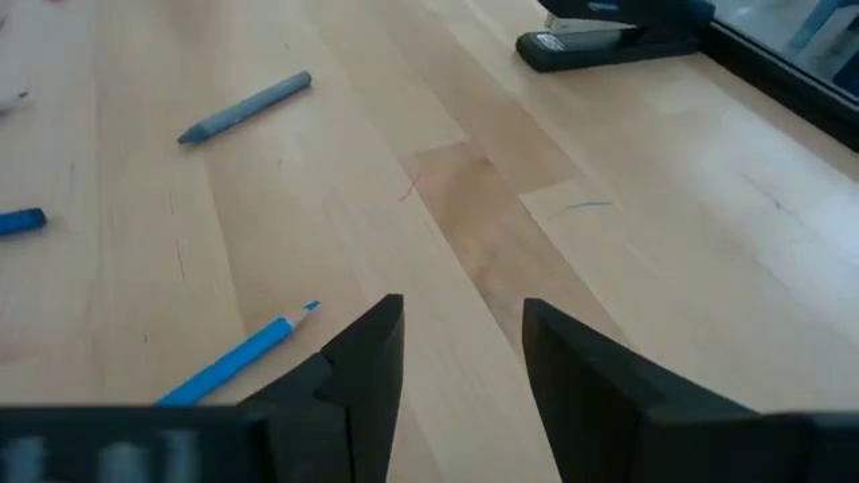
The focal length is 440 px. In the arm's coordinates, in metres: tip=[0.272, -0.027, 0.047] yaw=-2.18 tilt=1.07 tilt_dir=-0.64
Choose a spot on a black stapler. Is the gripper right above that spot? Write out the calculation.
Black stapler: at (663, 22)
Going straight down, the gripper lands at: (447, 399)
Gap right in the image ≈ 0.166 m
Gap up in the image ≈ 0.272 m
Image right, in the arm's axes = (cos(yaw), sin(yaw)) = (cos(-2.18), sin(-2.18)) = (-0.572, -0.820)
Image up, in the arm's axes = (-sin(yaw), cos(yaw)) = (0.820, -0.572)
Move = gap right × image right + gap up × image up = 0.166 × (-0.572, -0.820) + 0.272 × (0.820, -0.572) = (0.128, -0.292) m
Target = tip + move = (0.272, -0.027) + (0.128, -0.292) = (0.400, -0.319) m
Distance to move = √(0.128² + (-0.292)²) = 0.319 m
Lined up (within 0.02 m)? 0.319 ≥ 0.02, so no
